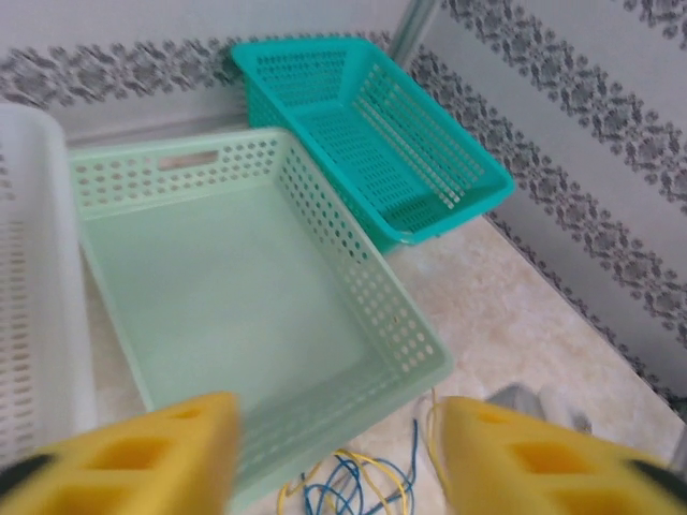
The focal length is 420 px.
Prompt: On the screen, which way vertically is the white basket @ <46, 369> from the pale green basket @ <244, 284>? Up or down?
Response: Down.

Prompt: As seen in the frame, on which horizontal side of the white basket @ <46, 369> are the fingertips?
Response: Right.

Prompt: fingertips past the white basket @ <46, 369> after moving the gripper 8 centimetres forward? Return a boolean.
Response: False

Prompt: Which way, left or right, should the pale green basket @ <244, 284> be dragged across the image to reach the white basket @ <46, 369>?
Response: Left.

